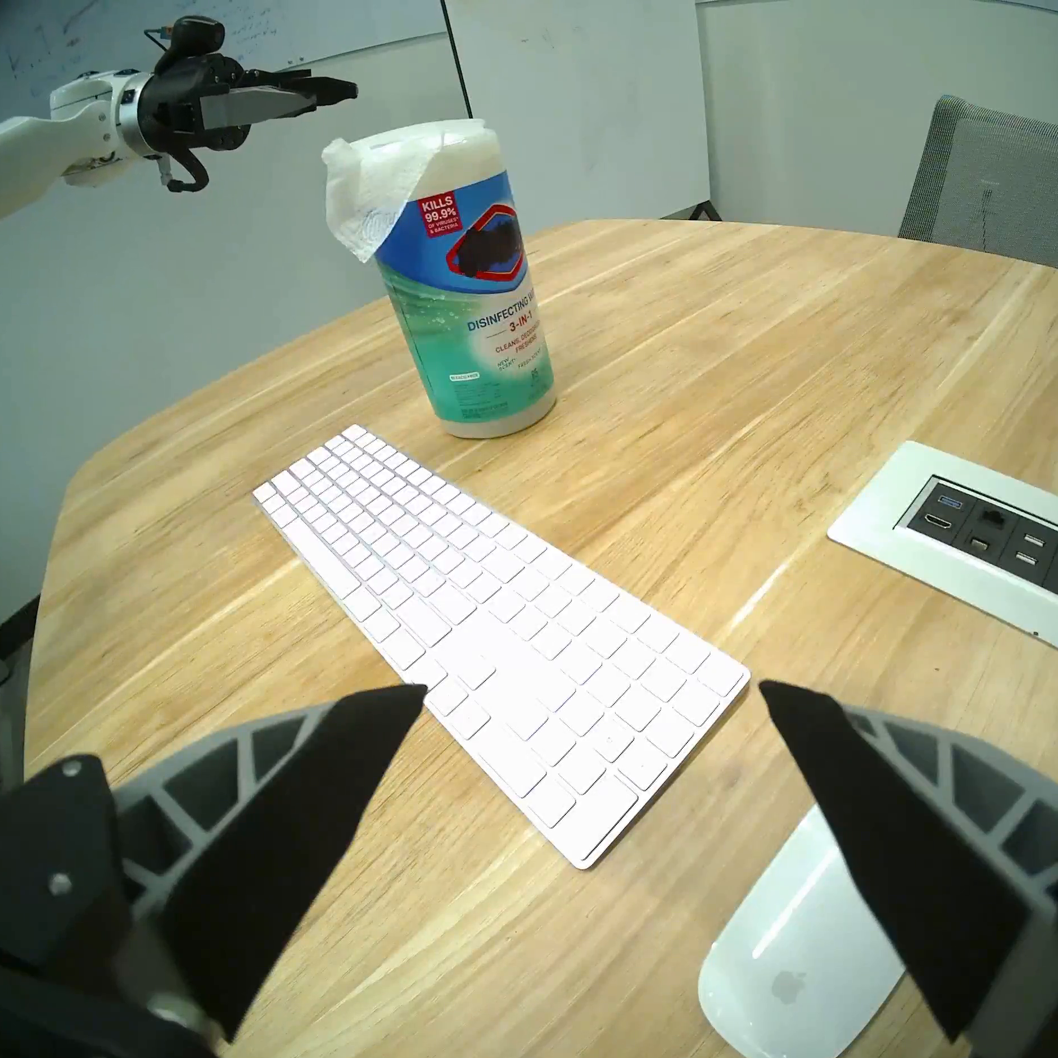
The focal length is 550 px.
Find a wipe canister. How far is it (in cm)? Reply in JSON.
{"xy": [420, 200], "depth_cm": 32.1}
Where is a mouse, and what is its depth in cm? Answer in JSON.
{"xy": [802, 966], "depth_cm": 16.2}
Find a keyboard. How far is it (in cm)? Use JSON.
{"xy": [571, 690], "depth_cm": 26.3}
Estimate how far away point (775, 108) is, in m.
2.12
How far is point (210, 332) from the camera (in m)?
1.62
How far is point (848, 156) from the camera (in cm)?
204.5
